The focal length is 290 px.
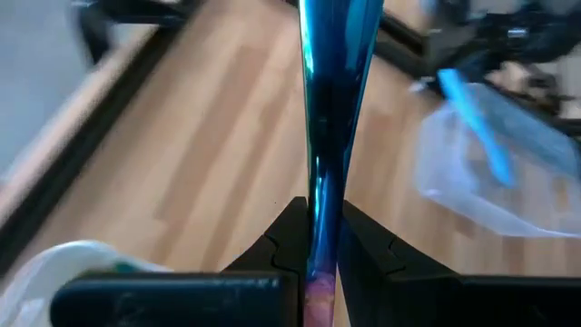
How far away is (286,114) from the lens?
13.81 inches

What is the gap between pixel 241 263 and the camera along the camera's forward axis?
0.062m

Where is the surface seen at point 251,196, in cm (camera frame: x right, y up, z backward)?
(-4.2, -3.2, -30.2)

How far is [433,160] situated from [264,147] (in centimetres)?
23.9

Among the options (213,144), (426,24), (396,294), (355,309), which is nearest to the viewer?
(396,294)

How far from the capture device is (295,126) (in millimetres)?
349

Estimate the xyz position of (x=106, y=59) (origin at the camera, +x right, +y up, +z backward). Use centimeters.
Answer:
(-18.6, 10.6, -29.1)

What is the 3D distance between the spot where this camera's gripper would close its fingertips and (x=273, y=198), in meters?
0.203

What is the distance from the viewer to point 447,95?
0.460 meters

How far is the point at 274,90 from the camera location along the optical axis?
0.356 meters

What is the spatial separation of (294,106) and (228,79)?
0.084 m

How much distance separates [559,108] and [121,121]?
0.637 meters

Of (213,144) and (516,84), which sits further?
(516,84)

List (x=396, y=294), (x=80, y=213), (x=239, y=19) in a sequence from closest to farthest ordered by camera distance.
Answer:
(x=396, y=294) < (x=80, y=213) < (x=239, y=19)

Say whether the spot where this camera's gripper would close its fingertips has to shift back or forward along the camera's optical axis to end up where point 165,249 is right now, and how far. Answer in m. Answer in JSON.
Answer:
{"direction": "forward", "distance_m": 0.149}

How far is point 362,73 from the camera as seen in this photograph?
0.066m

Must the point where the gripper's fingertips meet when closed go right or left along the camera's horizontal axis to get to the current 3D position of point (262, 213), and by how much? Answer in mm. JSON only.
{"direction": "left", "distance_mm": 41}

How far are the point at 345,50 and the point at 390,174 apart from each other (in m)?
0.337

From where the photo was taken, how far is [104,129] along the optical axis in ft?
0.891

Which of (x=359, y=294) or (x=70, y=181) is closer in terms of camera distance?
(x=359, y=294)

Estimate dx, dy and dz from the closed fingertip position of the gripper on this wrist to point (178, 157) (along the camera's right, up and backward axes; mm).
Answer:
(-122, 27, -178)

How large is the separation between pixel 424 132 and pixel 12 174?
0.460m

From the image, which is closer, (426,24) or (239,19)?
(239,19)

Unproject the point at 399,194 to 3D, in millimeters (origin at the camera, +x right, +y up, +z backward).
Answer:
(136, -37, -371)

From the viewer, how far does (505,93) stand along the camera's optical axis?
435 mm

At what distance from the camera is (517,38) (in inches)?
13.55

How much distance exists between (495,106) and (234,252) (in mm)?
429
